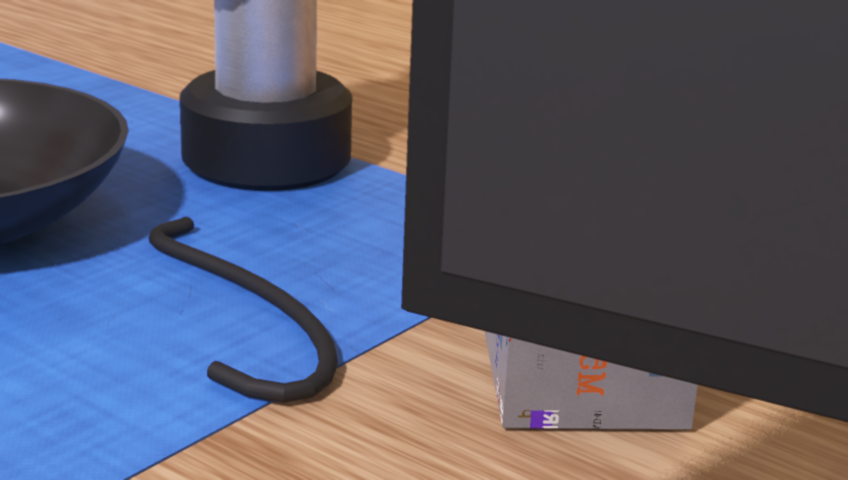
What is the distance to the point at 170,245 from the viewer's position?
0.532 metres

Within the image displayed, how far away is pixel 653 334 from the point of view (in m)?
0.278

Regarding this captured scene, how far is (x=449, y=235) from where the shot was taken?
29.0cm

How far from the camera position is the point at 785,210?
25.7 centimetres

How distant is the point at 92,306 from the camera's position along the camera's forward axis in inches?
19.52

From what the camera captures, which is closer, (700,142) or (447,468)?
(700,142)

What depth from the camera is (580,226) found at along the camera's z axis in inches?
10.89

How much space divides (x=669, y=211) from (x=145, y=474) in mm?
198

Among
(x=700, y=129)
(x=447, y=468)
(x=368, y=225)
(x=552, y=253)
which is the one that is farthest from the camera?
(x=368, y=225)

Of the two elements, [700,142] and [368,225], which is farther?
[368,225]

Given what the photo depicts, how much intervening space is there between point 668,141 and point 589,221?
23 millimetres

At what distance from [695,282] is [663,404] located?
0.548 ft

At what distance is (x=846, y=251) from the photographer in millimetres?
255

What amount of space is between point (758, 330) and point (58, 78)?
53.1cm

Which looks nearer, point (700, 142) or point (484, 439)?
point (700, 142)

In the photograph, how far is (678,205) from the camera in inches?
10.48

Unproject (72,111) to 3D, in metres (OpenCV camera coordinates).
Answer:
(-0.146, -0.053, 0.595)

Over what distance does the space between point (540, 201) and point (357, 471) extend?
0.512 ft

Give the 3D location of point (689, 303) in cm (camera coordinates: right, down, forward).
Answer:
(5.0, 1.2, 27.2)

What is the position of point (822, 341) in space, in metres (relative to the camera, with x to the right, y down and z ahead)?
(0.073, 0.019, 0.263)

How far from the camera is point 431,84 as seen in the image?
0.920ft

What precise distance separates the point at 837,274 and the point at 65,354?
0.282 meters

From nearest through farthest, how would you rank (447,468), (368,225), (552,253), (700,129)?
(700,129) < (552,253) < (447,468) < (368,225)
